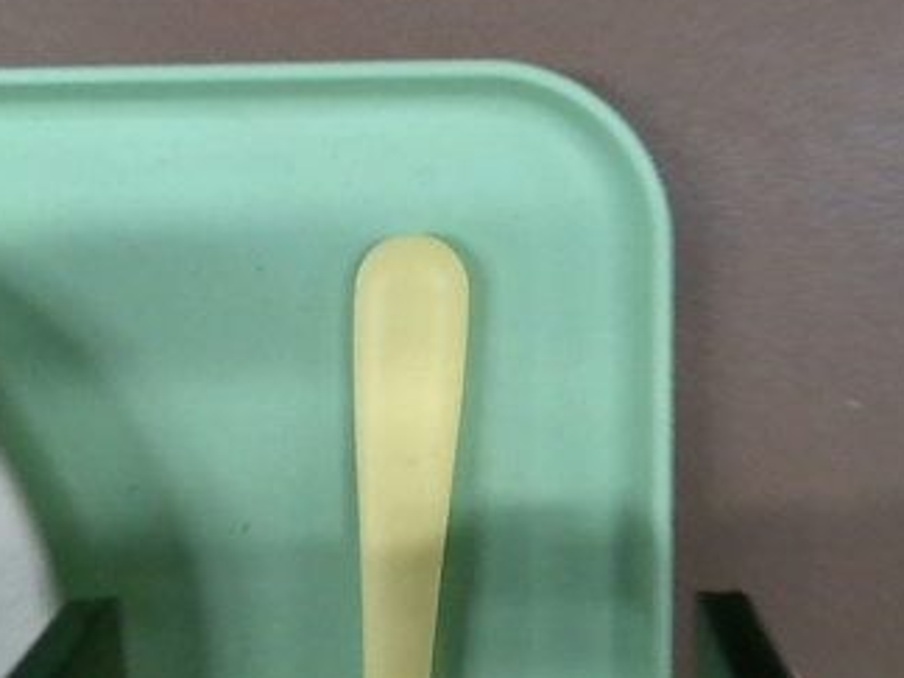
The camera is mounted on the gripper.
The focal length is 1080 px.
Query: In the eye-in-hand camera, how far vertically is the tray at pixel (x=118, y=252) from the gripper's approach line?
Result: up 48 millimeters
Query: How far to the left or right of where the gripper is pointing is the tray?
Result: left 63 millimeters
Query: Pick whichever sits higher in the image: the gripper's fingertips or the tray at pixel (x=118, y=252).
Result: the tray at pixel (x=118, y=252)
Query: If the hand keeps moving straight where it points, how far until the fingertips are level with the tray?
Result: approximately 64 millimeters
